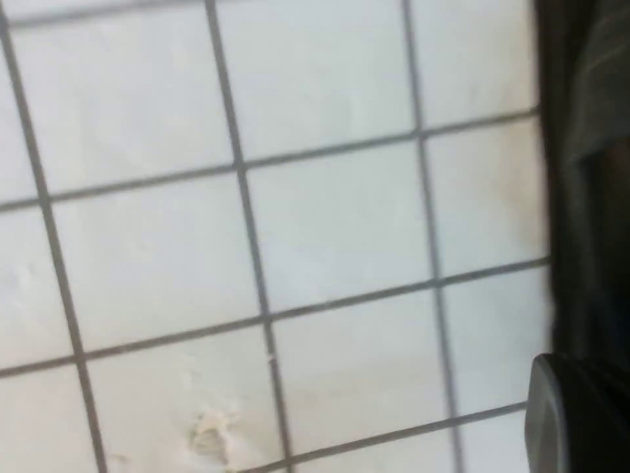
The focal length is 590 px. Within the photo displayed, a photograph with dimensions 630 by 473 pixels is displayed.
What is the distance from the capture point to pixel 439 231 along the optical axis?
16.3cm

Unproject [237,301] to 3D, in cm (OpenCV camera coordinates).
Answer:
(-2.1, 1.8, 16.1)

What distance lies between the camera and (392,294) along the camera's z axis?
16.4 cm

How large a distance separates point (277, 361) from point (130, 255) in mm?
48

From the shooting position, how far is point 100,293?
157 mm

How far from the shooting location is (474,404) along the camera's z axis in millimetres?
170

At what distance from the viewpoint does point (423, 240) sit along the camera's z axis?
0.163 m

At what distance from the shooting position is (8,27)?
14.6 centimetres

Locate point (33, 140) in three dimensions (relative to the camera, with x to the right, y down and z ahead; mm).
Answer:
(-68, -23, 151)

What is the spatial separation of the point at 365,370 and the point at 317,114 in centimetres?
7.2

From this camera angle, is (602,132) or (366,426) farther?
(366,426)

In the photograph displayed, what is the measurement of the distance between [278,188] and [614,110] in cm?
8.3

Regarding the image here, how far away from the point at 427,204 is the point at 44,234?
0.099m

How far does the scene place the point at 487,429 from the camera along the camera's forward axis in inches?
6.74

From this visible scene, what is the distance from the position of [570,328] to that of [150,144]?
0.123m

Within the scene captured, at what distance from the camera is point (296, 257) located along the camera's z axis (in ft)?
0.527

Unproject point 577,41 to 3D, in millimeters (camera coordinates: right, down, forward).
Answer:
(66, -49, 147)

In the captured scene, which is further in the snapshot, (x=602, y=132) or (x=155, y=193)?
(x=155, y=193)

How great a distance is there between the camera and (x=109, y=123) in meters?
0.152

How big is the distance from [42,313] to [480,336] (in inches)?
4.62
